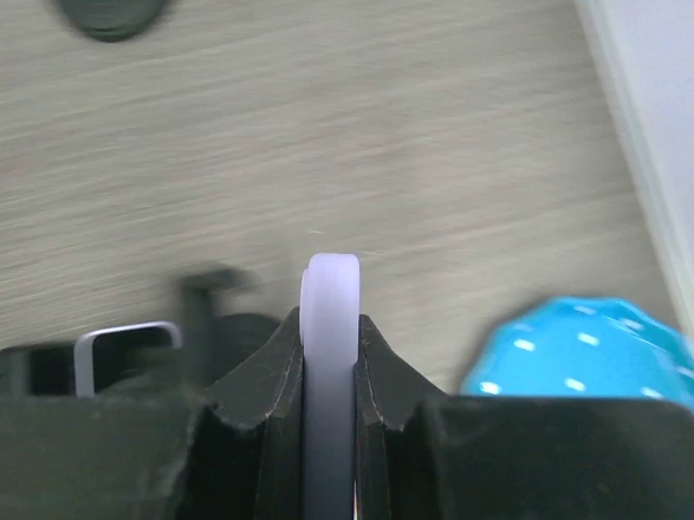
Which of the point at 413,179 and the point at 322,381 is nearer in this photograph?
the point at 322,381

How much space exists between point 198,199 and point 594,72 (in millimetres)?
362

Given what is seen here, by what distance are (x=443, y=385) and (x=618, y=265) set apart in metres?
0.177

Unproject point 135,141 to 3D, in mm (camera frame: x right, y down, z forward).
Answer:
(-182, -102, 394)

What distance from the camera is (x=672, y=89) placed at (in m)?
0.412

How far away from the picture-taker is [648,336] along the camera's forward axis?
0.359 meters

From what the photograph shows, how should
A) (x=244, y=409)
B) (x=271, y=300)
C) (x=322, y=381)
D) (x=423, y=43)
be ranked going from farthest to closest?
(x=423, y=43)
(x=271, y=300)
(x=322, y=381)
(x=244, y=409)

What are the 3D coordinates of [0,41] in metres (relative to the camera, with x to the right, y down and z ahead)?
(-0.309, -0.195, 0.407)

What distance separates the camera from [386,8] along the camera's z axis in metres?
0.418

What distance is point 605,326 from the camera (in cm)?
36.4

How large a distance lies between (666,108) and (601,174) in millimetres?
99

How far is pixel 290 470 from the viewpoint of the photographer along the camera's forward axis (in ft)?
0.272

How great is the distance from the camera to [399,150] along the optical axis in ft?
1.301

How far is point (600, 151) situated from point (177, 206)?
36.2cm

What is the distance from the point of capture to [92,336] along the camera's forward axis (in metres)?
0.357

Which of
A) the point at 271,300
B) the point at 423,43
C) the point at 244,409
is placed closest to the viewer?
the point at 244,409

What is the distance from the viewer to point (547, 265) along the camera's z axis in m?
0.383

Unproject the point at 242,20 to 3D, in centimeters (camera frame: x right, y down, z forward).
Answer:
(-9.3, -21.5, 41.4)

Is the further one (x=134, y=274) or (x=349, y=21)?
(x=349, y=21)

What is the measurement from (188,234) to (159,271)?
0.126 ft

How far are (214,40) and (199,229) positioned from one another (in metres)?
0.172

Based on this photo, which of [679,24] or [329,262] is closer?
[329,262]

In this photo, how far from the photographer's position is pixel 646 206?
1.289 ft
